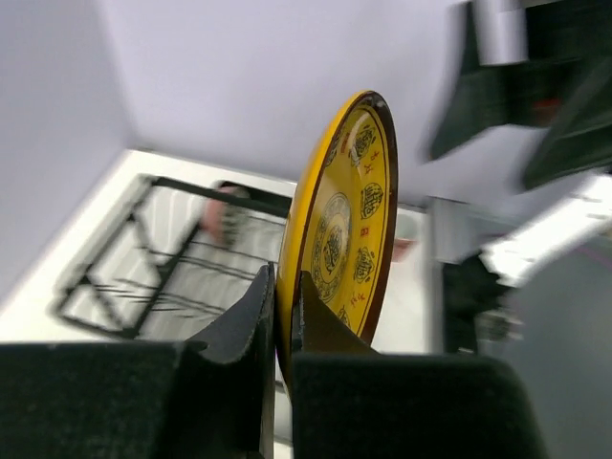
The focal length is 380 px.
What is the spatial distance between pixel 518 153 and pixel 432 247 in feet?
0.840

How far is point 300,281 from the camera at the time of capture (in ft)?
0.411

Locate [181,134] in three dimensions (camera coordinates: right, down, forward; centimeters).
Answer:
(-28.8, -22.8, 86.9)

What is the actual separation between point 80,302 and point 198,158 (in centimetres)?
43.5

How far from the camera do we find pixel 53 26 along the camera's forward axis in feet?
1.902

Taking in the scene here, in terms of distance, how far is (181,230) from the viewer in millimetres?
734

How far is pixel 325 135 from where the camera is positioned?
13.1 centimetres

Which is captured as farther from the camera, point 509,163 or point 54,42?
point 509,163

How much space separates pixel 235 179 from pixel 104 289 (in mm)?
358

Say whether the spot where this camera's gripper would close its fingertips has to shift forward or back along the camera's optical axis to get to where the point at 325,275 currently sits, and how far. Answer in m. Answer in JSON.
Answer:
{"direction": "forward", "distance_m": 0.042}

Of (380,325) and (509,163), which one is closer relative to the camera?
(380,325)

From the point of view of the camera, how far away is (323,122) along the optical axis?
2.546 ft

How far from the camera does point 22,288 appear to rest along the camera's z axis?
625mm

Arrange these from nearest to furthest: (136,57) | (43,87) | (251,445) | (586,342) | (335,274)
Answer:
(251,445), (335,274), (43,87), (586,342), (136,57)

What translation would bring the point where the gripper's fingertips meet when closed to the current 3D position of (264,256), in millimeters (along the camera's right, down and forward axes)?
(-69, 28, 545)

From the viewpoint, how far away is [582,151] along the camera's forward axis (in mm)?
216

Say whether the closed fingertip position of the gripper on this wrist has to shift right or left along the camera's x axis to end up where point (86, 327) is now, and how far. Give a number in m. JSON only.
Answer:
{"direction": "left", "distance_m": 0.326}

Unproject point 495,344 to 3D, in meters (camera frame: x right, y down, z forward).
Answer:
(0.337, 0.199, 0.655)

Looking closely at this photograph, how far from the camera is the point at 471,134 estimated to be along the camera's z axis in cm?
30.3

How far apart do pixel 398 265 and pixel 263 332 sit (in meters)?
0.689

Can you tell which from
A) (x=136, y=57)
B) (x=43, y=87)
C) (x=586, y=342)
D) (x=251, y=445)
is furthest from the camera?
(x=136, y=57)

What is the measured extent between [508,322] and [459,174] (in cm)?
32.5

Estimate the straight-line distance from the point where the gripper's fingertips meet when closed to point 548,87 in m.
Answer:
0.244

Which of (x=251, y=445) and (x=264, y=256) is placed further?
(x=264, y=256)

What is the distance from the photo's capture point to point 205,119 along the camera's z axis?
2.703ft

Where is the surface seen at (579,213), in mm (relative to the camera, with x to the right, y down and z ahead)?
(365, -24, 493)

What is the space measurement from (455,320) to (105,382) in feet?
2.303
